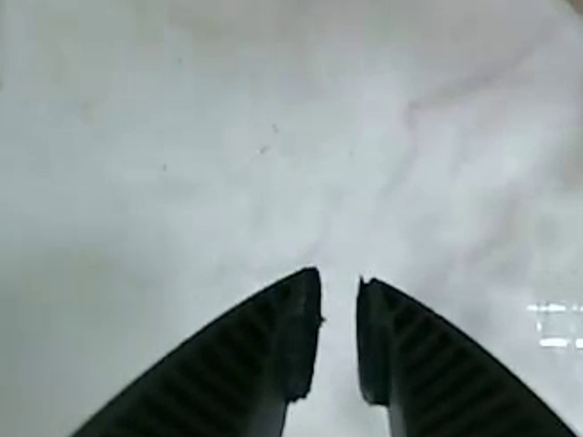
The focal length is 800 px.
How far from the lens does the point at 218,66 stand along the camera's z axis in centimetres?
17.9

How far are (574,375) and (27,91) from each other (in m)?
0.139

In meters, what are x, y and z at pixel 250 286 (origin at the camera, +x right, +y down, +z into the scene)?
(-0.009, 0.016, 0.186)

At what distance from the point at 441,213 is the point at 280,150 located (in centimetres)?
3.9

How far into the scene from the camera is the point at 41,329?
0.627 feet

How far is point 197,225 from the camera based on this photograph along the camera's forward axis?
0.605 ft

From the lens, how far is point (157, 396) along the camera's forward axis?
10.9 centimetres

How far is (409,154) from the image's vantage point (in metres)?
0.177

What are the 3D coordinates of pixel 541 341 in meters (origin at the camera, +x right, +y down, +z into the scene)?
(0.057, 0.028, 0.180)

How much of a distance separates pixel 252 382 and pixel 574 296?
95 mm

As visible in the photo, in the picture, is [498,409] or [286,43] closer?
[498,409]

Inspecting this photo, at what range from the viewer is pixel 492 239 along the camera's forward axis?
0.584 ft

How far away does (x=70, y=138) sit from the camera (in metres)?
0.185

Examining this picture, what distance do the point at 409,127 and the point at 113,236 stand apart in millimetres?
71

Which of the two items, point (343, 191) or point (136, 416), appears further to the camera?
point (343, 191)

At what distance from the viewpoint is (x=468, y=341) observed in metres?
0.119

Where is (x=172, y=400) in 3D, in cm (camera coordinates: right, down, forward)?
(-1.6, 2.4, 10.8)

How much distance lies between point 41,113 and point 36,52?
0.013 m

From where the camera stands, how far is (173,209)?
18.4 centimetres

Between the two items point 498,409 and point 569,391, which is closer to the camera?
point 498,409
